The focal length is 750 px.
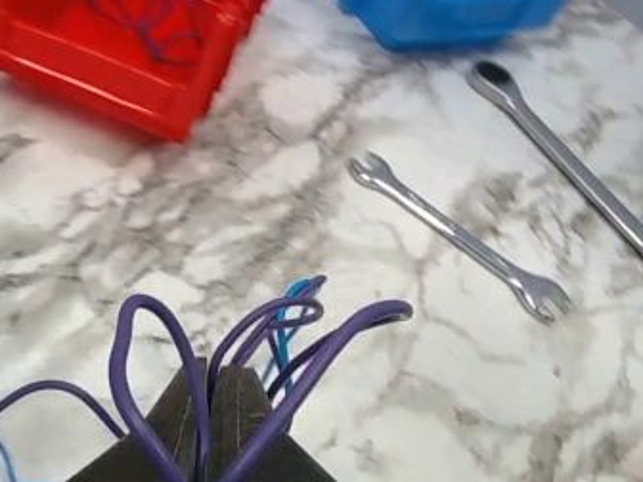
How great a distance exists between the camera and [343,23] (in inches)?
21.92

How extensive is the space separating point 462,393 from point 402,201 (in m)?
0.124

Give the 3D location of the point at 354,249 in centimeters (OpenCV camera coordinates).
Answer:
(1.8, 0.5, 41.4)

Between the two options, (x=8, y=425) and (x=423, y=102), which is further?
(x=423, y=102)

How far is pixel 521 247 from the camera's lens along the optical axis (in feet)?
1.517

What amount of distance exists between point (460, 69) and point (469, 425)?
29.8 cm

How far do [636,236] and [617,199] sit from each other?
1.17 inches

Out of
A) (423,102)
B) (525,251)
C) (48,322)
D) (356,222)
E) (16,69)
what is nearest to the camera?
(48,322)

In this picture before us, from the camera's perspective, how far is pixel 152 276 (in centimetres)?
35.5

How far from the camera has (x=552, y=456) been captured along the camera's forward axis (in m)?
0.369

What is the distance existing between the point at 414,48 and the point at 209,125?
19.4 centimetres

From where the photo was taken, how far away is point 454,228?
44.6 cm

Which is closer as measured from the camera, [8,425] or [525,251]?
[8,425]

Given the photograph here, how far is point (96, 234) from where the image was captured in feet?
1.179

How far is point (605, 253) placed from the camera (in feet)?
1.594

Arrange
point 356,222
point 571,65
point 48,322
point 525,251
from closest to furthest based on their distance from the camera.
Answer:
point 48,322
point 356,222
point 525,251
point 571,65

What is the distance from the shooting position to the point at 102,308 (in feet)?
1.095

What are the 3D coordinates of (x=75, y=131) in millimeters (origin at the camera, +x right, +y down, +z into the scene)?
(-133, -59, 399)

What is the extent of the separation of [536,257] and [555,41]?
0.264m

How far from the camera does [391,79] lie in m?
0.531

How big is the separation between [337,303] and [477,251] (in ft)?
0.338

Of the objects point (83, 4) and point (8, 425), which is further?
point (83, 4)

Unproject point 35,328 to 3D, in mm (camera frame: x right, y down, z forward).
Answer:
(-125, 38, 315)
